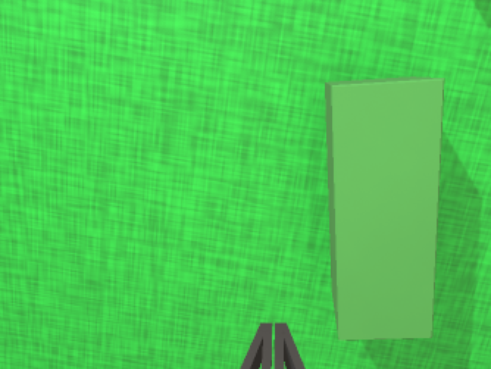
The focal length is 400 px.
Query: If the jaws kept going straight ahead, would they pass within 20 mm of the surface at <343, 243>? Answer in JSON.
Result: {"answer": false}
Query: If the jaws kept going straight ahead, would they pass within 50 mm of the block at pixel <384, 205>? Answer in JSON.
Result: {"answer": false}
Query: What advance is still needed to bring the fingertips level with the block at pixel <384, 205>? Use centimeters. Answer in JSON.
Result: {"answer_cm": 6.7}
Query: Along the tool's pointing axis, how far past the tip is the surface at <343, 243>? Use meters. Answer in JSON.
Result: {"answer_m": 0.068}
